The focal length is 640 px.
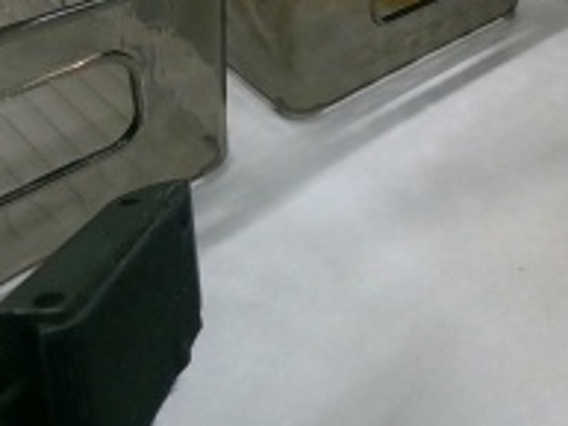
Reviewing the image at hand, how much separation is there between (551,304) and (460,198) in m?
0.049

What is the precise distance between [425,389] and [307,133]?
0.106 m

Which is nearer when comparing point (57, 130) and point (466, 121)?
point (57, 130)

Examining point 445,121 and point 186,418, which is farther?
point 445,121

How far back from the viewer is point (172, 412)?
16.7 centimetres

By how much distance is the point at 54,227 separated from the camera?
18.8 centimetres

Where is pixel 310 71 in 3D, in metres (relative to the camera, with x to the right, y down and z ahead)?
(0.010, -0.051, 0.228)

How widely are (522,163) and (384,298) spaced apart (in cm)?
8.5

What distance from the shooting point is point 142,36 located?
165 mm

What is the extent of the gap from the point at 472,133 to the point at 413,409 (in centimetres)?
11.8

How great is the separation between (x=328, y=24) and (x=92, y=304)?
0.167 m

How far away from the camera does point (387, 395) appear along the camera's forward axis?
170 millimetres

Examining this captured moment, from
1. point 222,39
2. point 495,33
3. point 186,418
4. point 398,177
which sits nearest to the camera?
point 186,418

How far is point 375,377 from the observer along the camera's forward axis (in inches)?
6.83

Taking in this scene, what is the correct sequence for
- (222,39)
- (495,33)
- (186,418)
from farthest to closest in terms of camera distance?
(495,33) > (222,39) > (186,418)

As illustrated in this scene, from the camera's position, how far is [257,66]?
24.1 cm

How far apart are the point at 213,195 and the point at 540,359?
11.4 centimetres

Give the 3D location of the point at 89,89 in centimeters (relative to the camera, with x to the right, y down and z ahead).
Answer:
(-5.5, -3.6, 19.1)

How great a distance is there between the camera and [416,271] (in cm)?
19.7

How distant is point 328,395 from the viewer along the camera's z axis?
17.0 centimetres

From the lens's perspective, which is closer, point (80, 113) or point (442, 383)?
point (442, 383)

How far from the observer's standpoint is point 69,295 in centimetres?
7.1

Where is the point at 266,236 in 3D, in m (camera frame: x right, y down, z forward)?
(-0.005, 0.007, 0.205)
